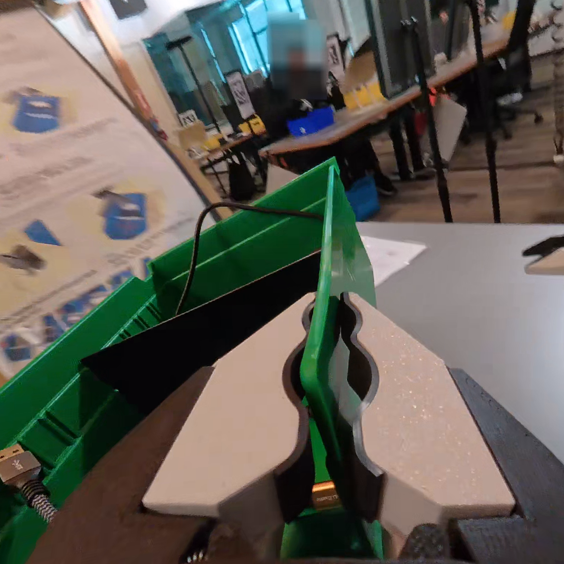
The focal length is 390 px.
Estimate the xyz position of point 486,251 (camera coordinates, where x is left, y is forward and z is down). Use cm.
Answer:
(-35.0, 61.7, -5.1)

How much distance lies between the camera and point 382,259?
0.735 metres

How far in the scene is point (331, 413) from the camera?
0.101 metres

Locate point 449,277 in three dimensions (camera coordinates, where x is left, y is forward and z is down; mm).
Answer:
(-276, 595, -5)

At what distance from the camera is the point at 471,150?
3452 mm

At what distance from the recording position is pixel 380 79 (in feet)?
3.997

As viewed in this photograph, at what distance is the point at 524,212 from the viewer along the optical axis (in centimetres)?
212.8

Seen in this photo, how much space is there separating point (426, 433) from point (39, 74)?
628 mm

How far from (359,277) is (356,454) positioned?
17.2cm

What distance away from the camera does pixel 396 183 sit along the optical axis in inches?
136.56

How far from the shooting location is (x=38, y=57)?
556 mm

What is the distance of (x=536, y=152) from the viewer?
2.826m

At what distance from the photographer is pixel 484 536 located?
5.2 centimetres

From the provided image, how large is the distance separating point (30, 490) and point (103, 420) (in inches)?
2.73

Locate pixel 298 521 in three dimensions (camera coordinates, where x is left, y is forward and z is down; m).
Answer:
(-0.006, 0.113, 0.075)

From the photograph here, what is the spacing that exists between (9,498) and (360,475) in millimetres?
218
